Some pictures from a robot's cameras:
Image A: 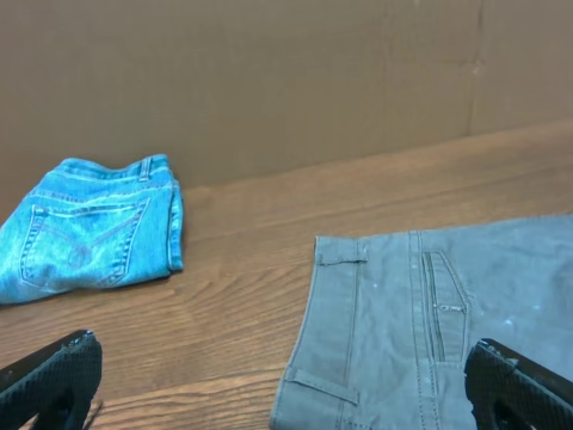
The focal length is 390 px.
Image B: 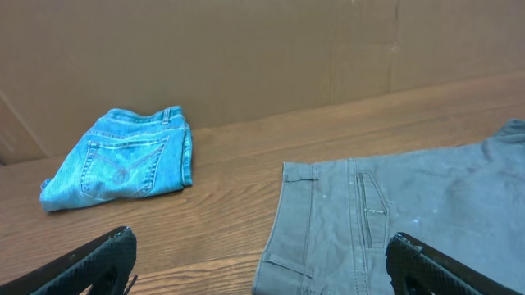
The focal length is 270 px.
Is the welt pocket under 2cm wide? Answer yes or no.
No.
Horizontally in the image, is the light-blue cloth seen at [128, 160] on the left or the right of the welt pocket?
Left.
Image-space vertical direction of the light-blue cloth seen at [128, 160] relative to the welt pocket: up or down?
Up.
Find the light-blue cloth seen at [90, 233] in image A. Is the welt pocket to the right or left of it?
Right.
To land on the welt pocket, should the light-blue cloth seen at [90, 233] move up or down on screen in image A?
Down.
